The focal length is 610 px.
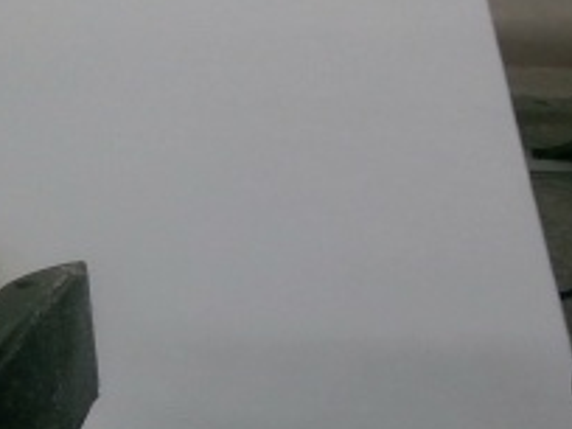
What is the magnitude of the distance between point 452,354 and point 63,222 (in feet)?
0.429

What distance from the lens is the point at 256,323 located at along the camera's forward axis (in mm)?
162

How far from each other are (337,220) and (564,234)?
1258mm

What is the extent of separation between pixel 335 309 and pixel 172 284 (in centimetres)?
4.8

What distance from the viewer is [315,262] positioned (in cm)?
17.9

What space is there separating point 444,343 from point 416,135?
0.096 metres

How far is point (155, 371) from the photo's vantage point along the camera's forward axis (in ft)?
0.501

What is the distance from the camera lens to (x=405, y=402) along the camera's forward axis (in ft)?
0.458

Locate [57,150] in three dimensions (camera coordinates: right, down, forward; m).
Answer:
(-0.089, -0.025, 0.242)

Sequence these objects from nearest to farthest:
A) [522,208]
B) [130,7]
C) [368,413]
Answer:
1. [368,413]
2. [522,208]
3. [130,7]

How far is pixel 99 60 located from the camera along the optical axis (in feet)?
1.004

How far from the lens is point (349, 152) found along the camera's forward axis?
8.71 inches

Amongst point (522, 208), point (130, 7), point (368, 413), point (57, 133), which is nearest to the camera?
point (368, 413)

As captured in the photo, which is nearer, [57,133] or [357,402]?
[357,402]

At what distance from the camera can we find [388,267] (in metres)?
0.174

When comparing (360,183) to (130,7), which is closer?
(360,183)

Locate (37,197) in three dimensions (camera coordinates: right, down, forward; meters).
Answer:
(-0.087, -0.006, 0.216)

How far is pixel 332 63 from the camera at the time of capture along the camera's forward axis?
27.9 centimetres

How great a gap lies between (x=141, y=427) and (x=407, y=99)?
16.6 cm

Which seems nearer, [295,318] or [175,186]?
[295,318]

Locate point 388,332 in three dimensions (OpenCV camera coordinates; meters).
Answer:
(0.027, 0.031, 0.156)

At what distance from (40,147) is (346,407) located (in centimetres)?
16.9

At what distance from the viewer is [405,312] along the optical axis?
6.33 inches
